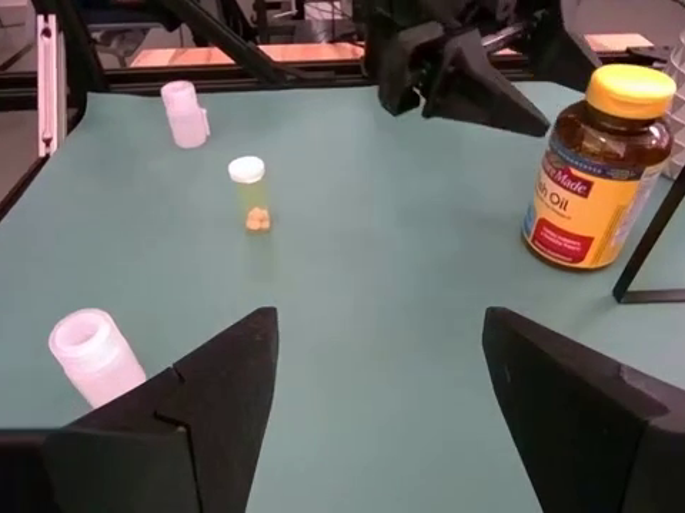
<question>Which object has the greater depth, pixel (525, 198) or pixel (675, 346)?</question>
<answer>pixel (525, 198)</answer>
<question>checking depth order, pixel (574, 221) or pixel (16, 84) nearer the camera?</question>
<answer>pixel (574, 221)</answer>
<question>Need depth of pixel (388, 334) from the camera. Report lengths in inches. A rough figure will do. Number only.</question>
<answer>12</answer>
